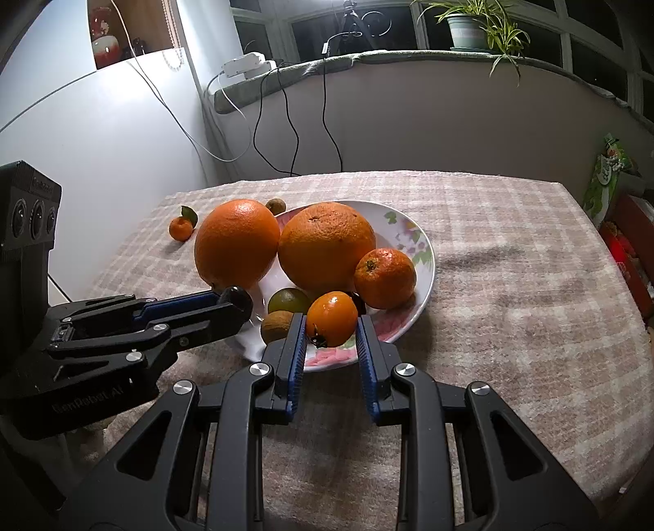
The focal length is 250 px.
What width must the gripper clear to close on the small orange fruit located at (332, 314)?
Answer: Approximately 0.9 inches.
